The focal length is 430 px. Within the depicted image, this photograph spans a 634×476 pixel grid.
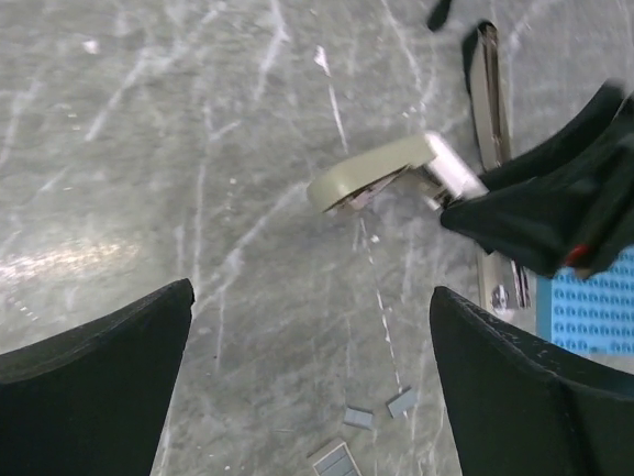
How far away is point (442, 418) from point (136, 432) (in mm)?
324

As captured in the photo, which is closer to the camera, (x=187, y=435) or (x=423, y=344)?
(x=187, y=435)

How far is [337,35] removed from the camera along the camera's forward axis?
38.0 centimetres

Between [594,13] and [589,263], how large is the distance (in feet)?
1.398

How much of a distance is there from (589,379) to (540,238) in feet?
0.699

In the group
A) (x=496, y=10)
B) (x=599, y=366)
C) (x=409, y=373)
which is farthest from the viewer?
(x=496, y=10)

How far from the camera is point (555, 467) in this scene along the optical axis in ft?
0.222

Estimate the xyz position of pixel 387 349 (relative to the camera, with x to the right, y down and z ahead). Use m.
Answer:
(0.059, 0.094, 0.361)

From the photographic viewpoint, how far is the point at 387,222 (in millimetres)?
375

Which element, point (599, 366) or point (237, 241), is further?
point (237, 241)

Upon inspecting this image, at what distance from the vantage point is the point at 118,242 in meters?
0.299

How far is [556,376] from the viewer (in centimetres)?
7.2

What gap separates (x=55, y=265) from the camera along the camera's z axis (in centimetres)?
28.4

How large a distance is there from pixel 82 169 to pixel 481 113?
34.4cm

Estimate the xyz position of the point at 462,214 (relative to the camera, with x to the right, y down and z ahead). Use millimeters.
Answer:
(95, -15, 280)

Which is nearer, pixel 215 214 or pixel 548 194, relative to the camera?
pixel 548 194

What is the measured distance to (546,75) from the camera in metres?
0.469

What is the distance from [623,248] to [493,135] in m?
0.193

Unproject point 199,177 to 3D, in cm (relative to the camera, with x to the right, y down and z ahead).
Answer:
(-8.8, -4.5, 32.3)

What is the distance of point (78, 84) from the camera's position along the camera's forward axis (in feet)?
0.990

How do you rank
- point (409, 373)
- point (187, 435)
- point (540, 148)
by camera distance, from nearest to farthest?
point (540, 148), point (187, 435), point (409, 373)

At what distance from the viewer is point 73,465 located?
8.2 cm

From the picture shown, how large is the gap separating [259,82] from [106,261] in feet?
0.590
